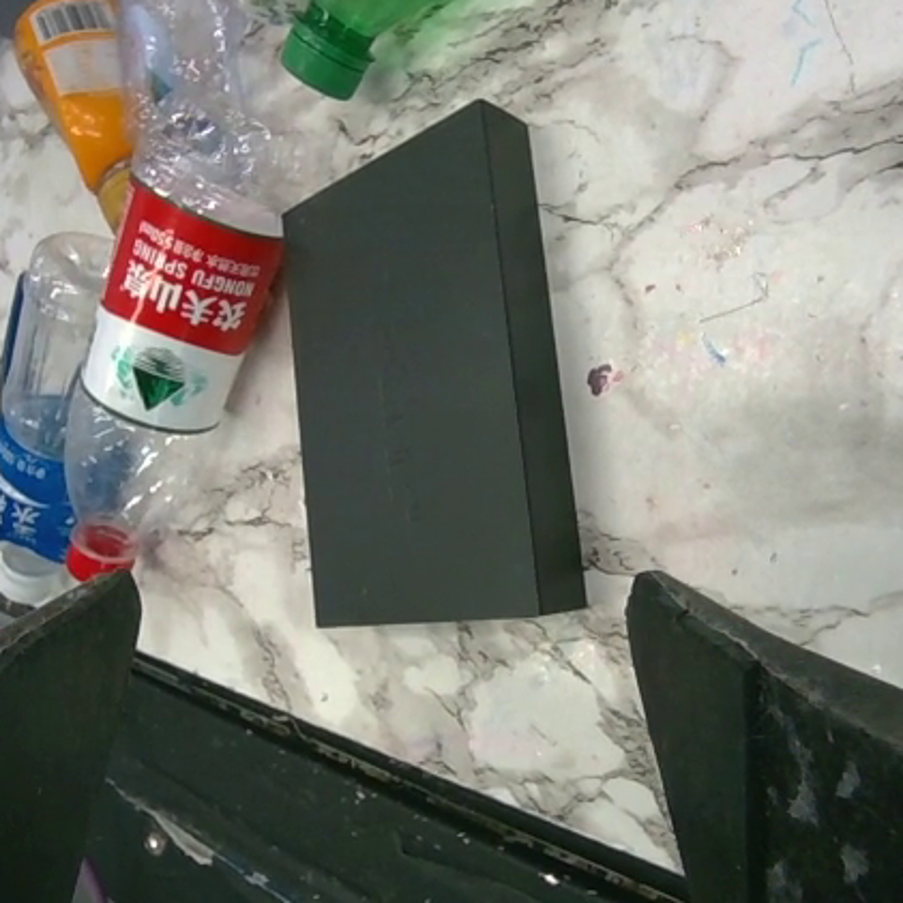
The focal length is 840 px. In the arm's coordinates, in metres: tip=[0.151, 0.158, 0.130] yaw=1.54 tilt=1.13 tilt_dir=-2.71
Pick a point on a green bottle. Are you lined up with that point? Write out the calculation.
Green bottle: at (359, 1)
Going straight down, the gripper lands at: (688, 573)
Error right in the image ≈ -0.088 m
Error up in the image ≈ 0.191 m
Image right, in the arm's axes = (cos(yaw), sin(yaw)) = (cos(1.54), sin(1.54)) = (0.031, 1.000)
Image up, in the arm's axes = (-sin(yaw), cos(yaw)) = (-1.000, 0.031)
Move = error right × image right + error up × image up = -0.088 × (0.031, 1.000) + 0.191 × (-1.000, 0.031) = (-0.194, -0.082) m
Goal = tip + move = (0.151, 0.158) + (-0.194, -0.082) = (-0.043, 0.076) m
Distance to move = √((-0.194)² + (-0.082)²) = 0.211 m
Lined up (within 0.02 m)? 0.211 ≥ 0.02, so no
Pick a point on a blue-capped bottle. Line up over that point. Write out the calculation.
Blue-capped bottle: at (26, 509)
Going straight down, the gripper lands at: (688, 573)
Error right in the image ≈ -0.326 m
Error up in the image ≈ 0.030 m
Image right, in the arm's axes = (cos(yaw), sin(yaw)) = (cos(1.54), sin(1.54)) = (0.031, 1.000)
Image up, in the arm's axes = (-sin(yaw), cos(yaw)) = (-1.000, 0.031)
Move = error right × image right + error up × image up = -0.326 × (0.031, 1.000) + 0.030 × (-1.000, 0.031) = (-0.040, -0.325) m
Goal = tip + move = (0.151, 0.158) + (-0.040, -0.325) = (0.111, -0.167) m
Distance to move = √((-0.040)² + (-0.325)²) = 0.327 m
Already lined up (within 0.02 m)? 0.327 ≥ 0.02, so no
